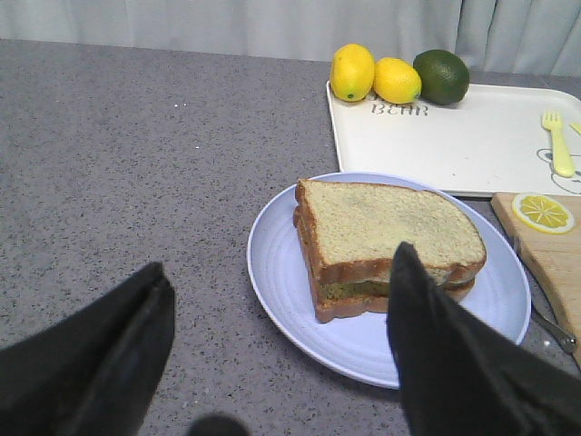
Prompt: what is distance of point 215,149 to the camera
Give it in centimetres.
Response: 51.6 centimetres

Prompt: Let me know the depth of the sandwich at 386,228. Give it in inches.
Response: 13.5 inches

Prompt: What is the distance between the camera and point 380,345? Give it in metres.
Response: 0.331 metres

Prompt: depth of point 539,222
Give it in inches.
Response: 16.8 inches

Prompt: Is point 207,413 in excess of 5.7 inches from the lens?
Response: yes

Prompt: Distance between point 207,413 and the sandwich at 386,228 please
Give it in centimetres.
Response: 18.0 centimetres

